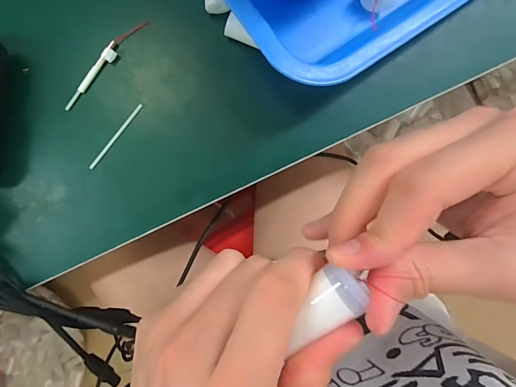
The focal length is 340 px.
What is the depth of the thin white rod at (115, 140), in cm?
24.9
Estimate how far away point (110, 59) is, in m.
0.245
